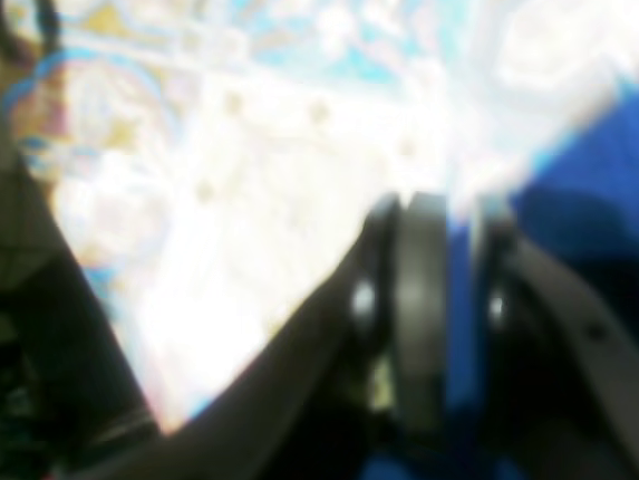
What distance is point column 404, row 329 from the camera at? Report lengths in meters. Use a full sentence.
Judging by eye, point column 404, row 329 is 0.092 m from the camera.

Are the camera and point column 472, row 66 more than 0.45 m apart? (Y/N)
N

In this photo, does point column 351, row 293 lie less than 0.2 m from the point the shot was taken from? (Y/N)
Y

How far is point column 539, row 72 from where the picture was taken? Report lengths in meters. Use a full sentence.
Point column 539, row 72 has a depth from the camera of 0.178 m.

